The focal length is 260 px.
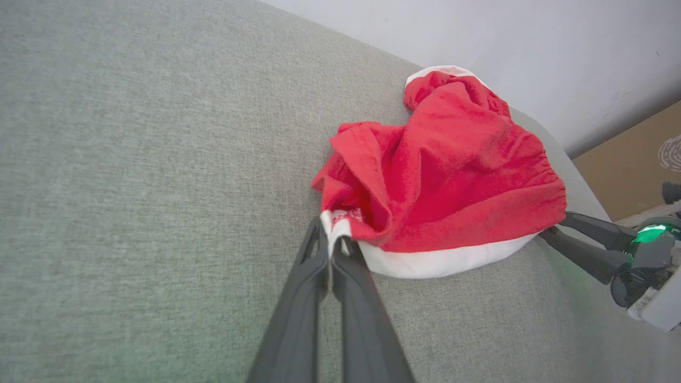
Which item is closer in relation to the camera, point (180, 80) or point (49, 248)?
point (49, 248)

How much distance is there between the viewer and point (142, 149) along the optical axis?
0.129m

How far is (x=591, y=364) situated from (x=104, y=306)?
0.363 meters

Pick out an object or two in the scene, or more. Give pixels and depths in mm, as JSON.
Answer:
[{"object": "pale plain wall", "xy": [531, 47], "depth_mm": 543}, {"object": "garment", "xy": [441, 175], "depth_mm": 172}]

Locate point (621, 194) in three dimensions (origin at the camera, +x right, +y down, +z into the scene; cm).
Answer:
(89.0, 3.3, 78.0)

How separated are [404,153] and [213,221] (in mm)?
110

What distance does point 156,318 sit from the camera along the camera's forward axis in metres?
0.103

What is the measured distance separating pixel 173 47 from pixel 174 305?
0.164 meters

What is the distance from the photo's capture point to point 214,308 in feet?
0.369

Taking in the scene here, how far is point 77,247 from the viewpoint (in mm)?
101

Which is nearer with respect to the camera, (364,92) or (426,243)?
(426,243)

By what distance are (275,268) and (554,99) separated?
2.907ft

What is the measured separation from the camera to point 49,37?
14.0 cm

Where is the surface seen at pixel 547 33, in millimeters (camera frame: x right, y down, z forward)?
(429, -310, 516)

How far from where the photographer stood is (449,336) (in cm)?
16.0

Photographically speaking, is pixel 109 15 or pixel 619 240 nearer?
pixel 109 15

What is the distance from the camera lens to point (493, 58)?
1.823 feet

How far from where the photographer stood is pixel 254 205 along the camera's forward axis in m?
0.140
